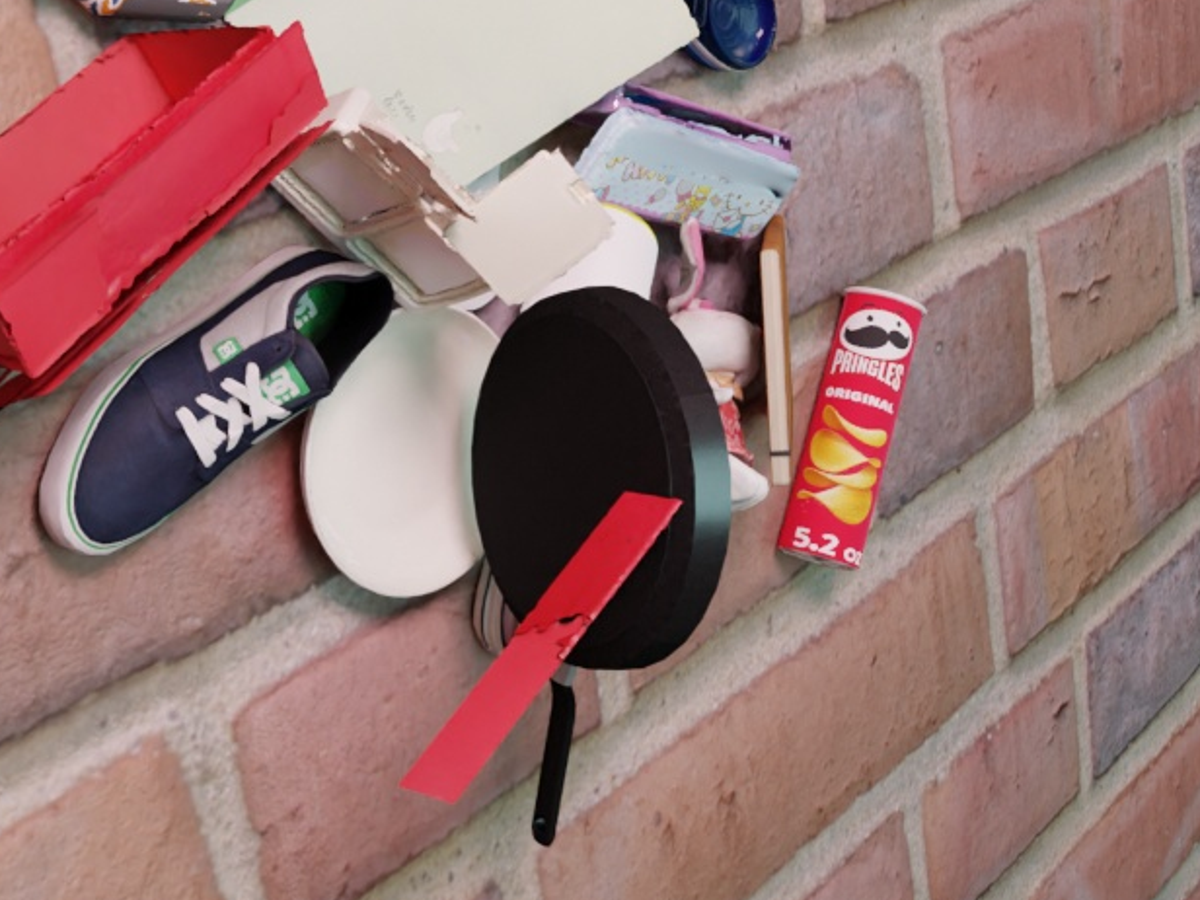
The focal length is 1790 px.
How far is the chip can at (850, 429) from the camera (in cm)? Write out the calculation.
Edges: (882, 289), (816, 561)
Physical size across the view ≈ 22.7 cm
Apparent size = √((882 − 816)² + (561 − 289)²) = 280 px
Depth = focal length × physical size ÷ apparent size = 1790 × 22.7 ÷ 280 = 145.1 cm
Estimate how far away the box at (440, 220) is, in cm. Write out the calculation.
Edges: (287, 166), (581, 260)
Physical size across the view ≈ 17.0 cm
Apparent size = √((581 − 287)² + (260 − 166)²) = 309 px
Depth = focal length × physical size ÷ apparent size = 1790 × 17.0 ÷ 309 = 98.5 cm
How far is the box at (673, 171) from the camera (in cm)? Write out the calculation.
Edges: (584, 112), (798, 181)
Physical size across the view ≈ 15.6 cm
Apparent size = √((798 − 584)² + (181 − 112)²) = 225 px
Depth = focal length × physical size ÷ apparent size = 1790 × 15.6 ÷ 225 = 124.1 cm
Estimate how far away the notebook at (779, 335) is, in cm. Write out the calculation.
Edges: (770, 222), (782, 488)
Physical size across the view ≈ 19.4 cm
Apparent size = √((782 − 770)² + (488 − 222)²) = 266 px
Depth = focal length × physical size ÷ apparent size = 1790 × 19.4 ÷ 266 = 130.5 cm
